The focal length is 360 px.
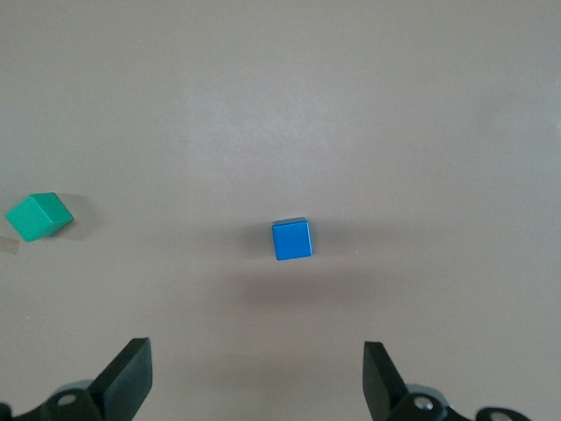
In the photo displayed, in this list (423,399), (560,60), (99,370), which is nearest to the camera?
(423,399)

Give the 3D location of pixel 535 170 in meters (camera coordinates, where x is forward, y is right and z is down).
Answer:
(0.530, 0.379, -0.060)

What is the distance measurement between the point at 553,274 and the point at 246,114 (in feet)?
1.732

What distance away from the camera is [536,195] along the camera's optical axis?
1.752 ft

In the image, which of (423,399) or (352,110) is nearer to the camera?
(423,399)

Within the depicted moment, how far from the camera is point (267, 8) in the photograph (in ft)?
1.669

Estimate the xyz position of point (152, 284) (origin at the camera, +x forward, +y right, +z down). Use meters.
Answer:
(0.554, -0.197, 0.114)

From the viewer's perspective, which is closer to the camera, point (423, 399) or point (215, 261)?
point (423, 399)

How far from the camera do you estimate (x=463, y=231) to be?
21.30 inches

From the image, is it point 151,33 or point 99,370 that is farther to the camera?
point 99,370

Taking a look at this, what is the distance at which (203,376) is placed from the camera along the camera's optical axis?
0.570 meters

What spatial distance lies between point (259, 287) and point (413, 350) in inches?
10.35

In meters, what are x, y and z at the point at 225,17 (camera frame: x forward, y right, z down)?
(0.511, -0.077, -0.272)

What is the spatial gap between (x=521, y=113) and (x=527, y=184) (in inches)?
4.13

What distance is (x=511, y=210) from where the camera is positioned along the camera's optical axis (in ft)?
1.761

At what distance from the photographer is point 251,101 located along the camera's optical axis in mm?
522

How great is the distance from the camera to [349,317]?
55.8 centimetres

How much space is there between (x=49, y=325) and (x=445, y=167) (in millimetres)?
655

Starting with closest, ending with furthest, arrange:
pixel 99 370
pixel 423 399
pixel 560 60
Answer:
pixel 423 399
pixel 560 60
pixel 99 370

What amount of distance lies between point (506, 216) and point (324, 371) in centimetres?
37.0

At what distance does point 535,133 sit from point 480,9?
195mm

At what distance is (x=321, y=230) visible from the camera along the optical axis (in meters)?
0.542

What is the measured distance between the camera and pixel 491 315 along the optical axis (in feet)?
1.822
